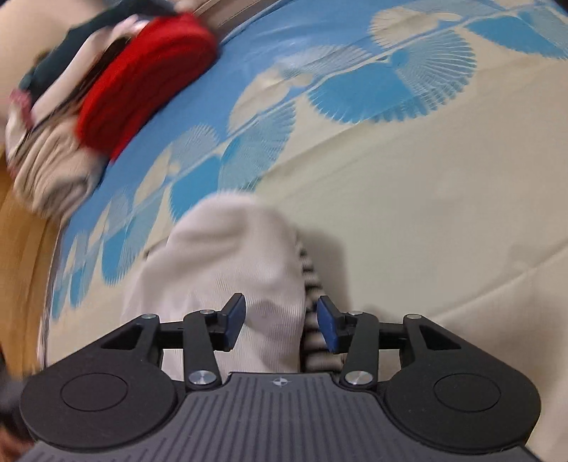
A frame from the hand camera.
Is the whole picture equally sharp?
No, the top left corner is blurrier than the middle.
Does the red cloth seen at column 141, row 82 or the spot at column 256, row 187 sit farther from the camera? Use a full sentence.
Between the red cloth seen at column 141, row 82 and the spot at column 256, row 187, the more distant from the lens is the red cloth seen at column 141, row 82.
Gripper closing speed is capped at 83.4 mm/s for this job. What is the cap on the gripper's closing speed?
83.4 mm/s
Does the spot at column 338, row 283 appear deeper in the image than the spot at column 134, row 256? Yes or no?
No
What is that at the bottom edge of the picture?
A black two-fingered gripper
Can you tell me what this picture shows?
A black gripper is over a crumpled white cloth on a blue and cream patterned sheet, with a pile of clothes or fabrics at the upper left.
